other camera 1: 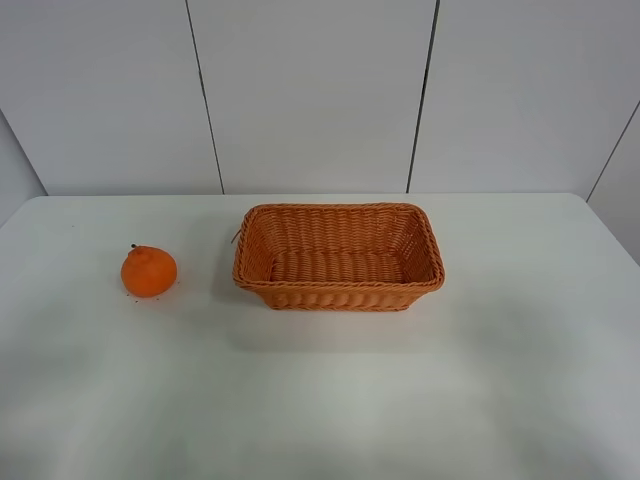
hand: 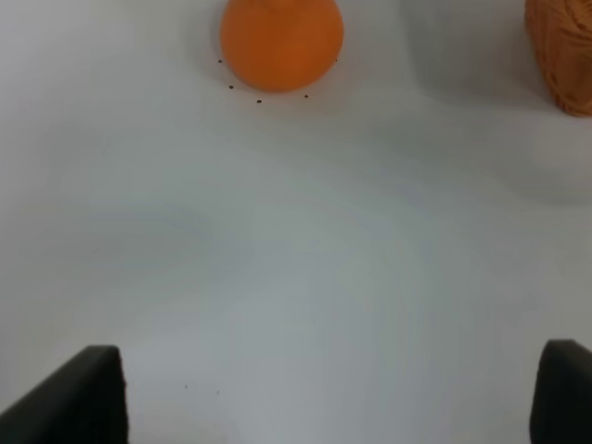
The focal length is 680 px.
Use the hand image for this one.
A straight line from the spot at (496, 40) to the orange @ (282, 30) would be 6.8 in long.
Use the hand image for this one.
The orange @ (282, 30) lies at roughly 17.3 in from the camera.
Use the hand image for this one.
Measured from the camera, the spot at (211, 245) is 16.3 in away.
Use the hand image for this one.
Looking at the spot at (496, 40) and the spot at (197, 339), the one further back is the spot at (496, 40).
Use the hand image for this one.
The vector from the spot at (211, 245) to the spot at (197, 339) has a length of 2.4 in.
